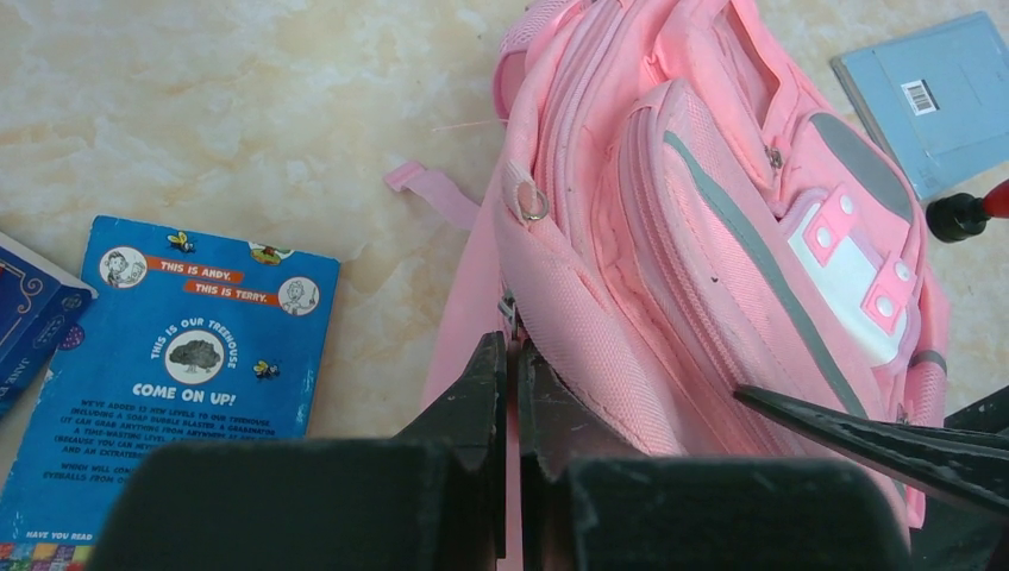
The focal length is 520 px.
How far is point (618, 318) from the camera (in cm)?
15.6
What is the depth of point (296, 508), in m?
0.03
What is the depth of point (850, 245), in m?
0.31
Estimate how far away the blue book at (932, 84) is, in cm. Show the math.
Actual span ~ 14.8 cm
Edge pixels: (909, 36), (976, 174)
Span in the image = sqrt((976 - 909)**2 + (174 - 36)**2) = 153 px
Depth = focal length * actual span / span in the image = 520 * 14.8 / 153 = 50.3 cm
